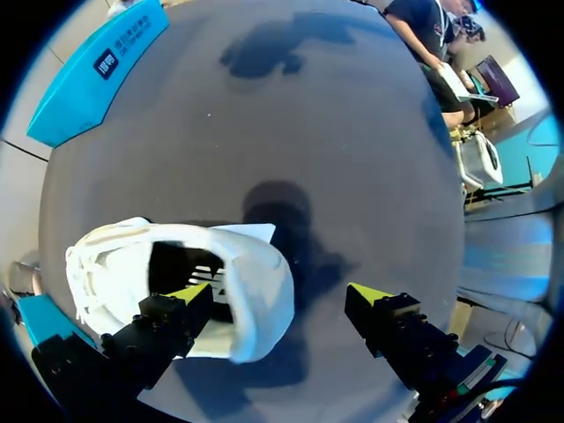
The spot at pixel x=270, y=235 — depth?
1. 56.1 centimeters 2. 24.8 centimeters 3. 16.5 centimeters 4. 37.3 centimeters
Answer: 3.
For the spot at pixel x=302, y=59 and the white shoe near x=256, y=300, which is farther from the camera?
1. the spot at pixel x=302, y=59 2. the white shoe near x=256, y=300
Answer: 1.
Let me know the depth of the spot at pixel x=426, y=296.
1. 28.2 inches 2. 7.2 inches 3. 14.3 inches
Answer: 2.
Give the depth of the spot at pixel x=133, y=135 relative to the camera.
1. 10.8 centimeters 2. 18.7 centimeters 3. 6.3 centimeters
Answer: 2.
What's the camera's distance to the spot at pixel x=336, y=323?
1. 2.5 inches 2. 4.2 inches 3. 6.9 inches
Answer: 3.
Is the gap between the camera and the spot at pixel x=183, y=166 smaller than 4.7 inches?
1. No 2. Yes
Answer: 1.
